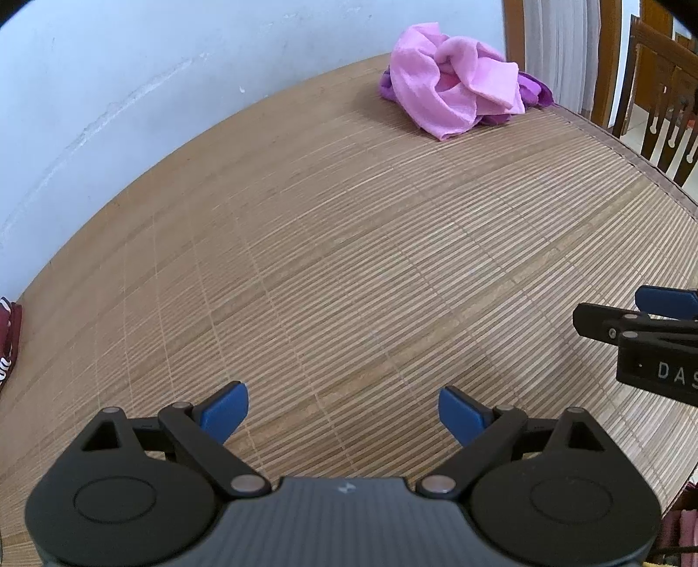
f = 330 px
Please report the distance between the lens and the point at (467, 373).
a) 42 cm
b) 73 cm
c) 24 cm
c)
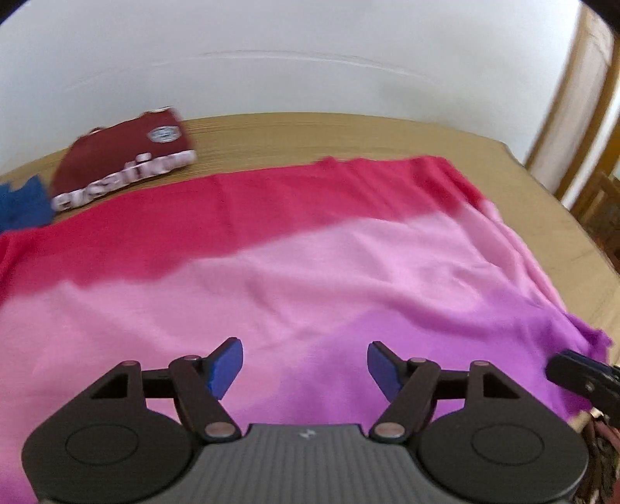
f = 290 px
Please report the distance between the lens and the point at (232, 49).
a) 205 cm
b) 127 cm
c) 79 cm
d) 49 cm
d)
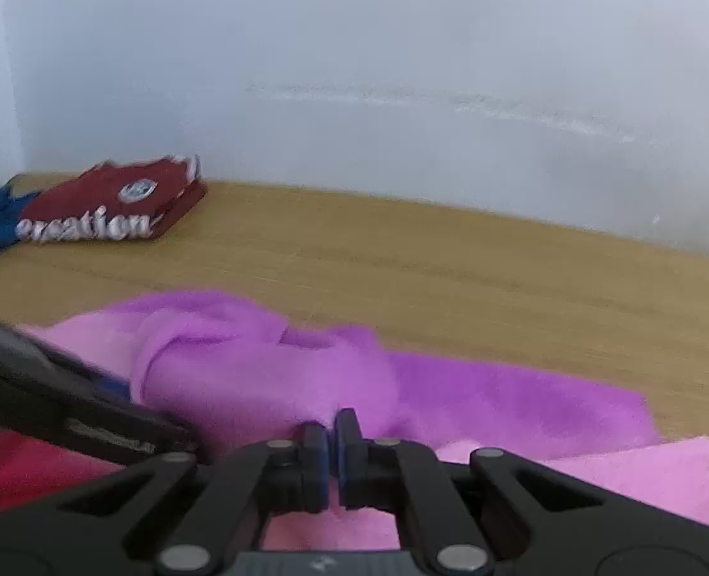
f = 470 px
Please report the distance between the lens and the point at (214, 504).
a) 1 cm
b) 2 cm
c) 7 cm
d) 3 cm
c)
